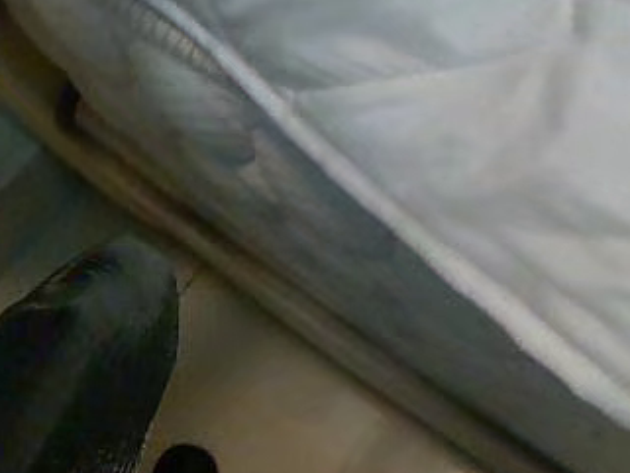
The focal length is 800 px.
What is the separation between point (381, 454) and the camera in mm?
748

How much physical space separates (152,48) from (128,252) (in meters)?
0.23

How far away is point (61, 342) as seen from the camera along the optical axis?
2.93 inches

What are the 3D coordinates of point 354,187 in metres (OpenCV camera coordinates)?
(0.012, -0.015, 0.241)

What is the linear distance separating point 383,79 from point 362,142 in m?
0.02

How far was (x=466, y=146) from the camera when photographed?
0.21 metres

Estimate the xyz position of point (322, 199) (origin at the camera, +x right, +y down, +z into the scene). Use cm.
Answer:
(0.3, -1.4, 29.1)

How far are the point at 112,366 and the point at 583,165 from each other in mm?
141

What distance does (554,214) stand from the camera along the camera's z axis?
0.19 m

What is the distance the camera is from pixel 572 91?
0.619 ft

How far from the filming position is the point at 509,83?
0.648ft

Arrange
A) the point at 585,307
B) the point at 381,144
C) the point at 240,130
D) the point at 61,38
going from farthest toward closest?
the point at 61,38 > the point at 240,130 > the point at 381,144 > the point at 585,307

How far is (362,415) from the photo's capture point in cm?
76.7

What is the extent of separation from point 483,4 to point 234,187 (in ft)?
0.61

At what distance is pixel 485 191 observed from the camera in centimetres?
20.5

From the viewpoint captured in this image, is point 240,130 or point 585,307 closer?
point 585,307

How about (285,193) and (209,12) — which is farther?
(285,193)

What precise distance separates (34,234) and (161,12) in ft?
2.17

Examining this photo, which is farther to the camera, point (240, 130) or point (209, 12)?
point (240, 130)

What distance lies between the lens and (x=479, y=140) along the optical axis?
8.02 inches

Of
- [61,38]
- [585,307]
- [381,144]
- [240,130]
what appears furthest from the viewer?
[61,38]

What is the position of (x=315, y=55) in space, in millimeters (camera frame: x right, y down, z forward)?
(0, -53, 233)
